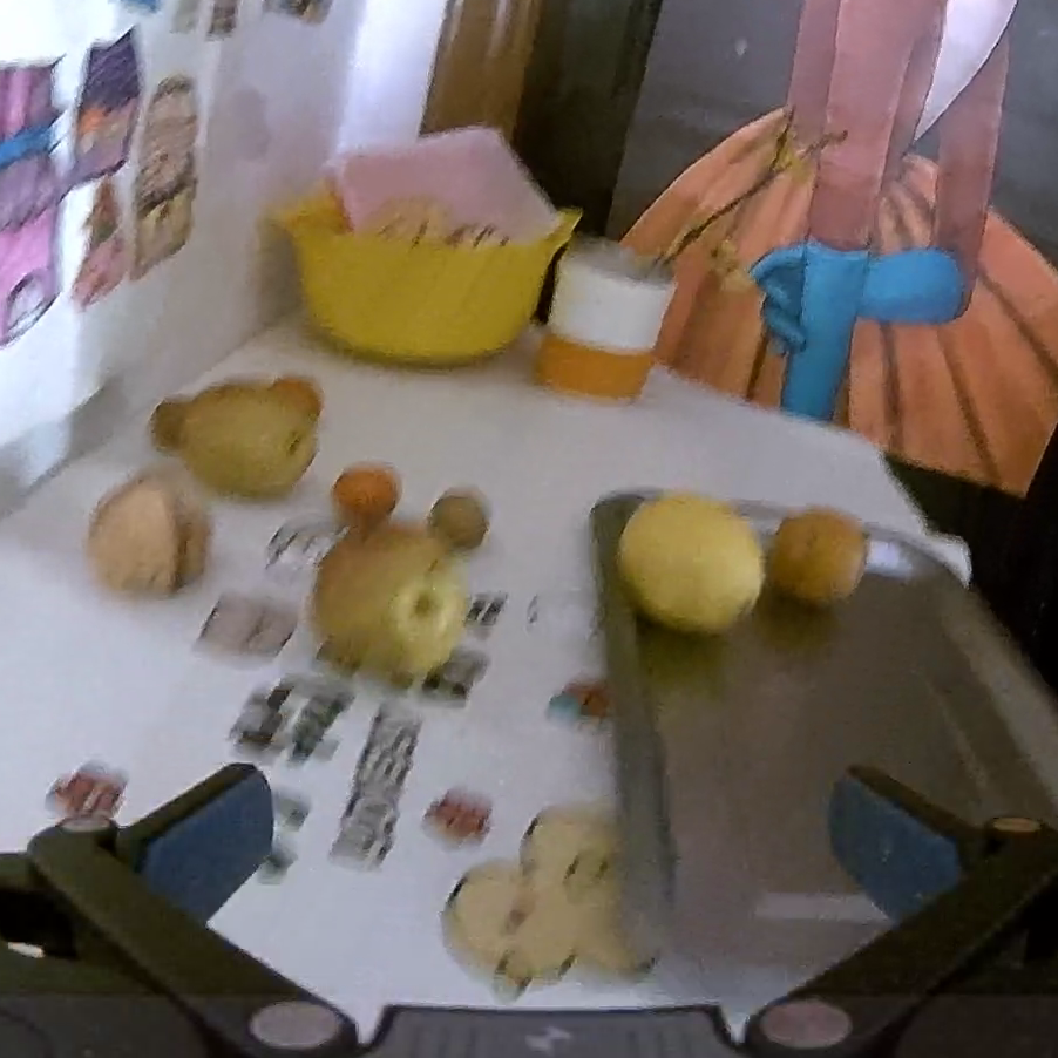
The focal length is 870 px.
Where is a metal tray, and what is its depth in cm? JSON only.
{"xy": [734, 734], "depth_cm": 31.2}
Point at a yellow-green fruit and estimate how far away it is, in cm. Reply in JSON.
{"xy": [690, 555], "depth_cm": 34.5}
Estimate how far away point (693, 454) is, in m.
0.560
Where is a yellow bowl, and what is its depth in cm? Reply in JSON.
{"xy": [390, 300], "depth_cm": 53.3}
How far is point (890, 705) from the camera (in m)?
0.345
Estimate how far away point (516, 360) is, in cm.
65.0
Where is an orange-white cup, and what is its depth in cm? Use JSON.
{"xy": [611, 306], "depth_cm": 56.3}
